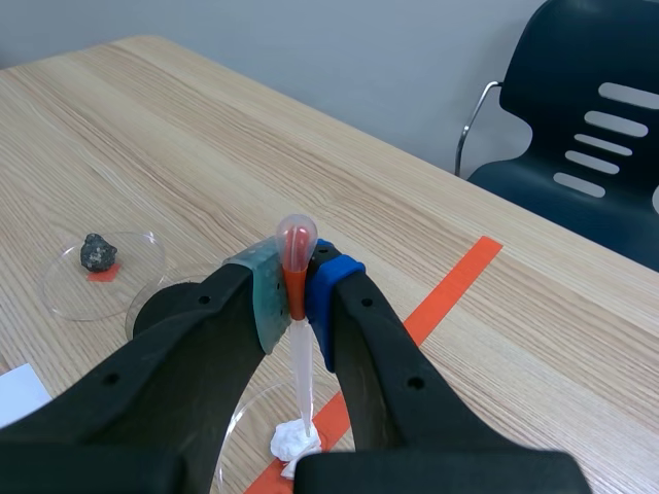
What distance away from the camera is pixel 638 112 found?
2.371 ft

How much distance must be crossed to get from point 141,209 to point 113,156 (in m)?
0.102

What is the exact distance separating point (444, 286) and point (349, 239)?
91mm

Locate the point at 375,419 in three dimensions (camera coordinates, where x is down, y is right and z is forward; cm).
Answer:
(3.0, 0.7, 6.9)

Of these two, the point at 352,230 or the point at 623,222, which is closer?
the point at 352,230

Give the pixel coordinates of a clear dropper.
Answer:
(300, 360)

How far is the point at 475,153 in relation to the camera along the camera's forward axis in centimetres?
99.2

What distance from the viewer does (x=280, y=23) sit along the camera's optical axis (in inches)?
33.21

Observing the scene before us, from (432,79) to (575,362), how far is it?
2.481 feet

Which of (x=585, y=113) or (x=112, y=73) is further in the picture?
(x=585, y=113)

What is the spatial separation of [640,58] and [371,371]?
0.861 m

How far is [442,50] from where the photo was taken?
0.841 m

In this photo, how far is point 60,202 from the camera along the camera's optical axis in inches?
14.78

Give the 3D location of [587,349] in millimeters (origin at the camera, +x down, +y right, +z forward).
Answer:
(76, 184, 291)

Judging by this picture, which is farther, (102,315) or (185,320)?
(102,315)

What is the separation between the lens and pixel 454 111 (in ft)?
3.061

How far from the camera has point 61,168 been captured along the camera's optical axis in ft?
1.355

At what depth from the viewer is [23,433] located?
0.176 ft

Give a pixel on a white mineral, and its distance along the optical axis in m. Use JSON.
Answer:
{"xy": [293, 446], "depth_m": 0.221}
